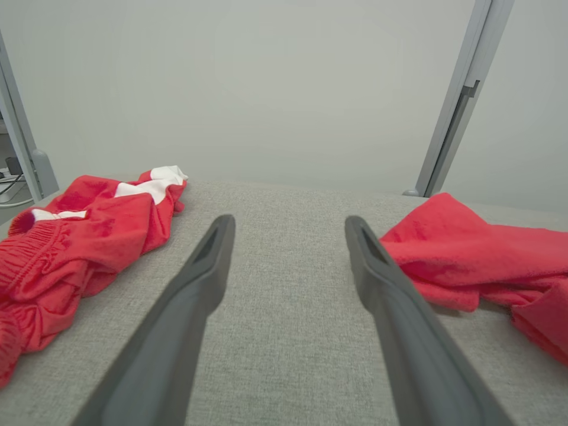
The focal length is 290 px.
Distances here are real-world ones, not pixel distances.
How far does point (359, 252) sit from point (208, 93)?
2.133ft

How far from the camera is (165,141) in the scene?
717mm

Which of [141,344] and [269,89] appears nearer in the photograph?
[141,344]

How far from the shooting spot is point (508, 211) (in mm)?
373

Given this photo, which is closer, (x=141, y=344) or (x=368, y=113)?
(x=141, y=344)

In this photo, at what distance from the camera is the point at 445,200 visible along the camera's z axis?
25.2cm

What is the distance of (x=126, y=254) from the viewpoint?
23.0 centimetres

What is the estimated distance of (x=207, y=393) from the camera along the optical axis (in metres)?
0.172

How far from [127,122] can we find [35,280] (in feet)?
2.001

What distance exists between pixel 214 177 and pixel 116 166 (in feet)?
0.853

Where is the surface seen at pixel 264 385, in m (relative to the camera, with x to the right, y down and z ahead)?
(-0.012, 0.103, 0.176)

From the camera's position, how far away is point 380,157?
67.3cm

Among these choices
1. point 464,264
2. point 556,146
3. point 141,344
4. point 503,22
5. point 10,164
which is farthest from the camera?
point 10,164

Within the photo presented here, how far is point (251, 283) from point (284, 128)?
49.3 centimetres

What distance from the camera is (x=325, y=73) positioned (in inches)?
23.33

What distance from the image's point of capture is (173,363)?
0.062 m

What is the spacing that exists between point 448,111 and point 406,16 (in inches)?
8.36

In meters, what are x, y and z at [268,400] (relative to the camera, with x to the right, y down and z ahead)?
(-0.009, 0.108, 0.169)

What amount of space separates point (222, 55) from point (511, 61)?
0.584 metres

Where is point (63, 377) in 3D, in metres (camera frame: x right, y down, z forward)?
(-0.131, 0.098, 0.176)

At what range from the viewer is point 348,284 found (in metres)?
0.243

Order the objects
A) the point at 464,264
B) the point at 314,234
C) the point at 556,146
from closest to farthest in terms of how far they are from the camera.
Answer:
1. the point at 464,264
2. the point at 314,234
3. the point at 556,146
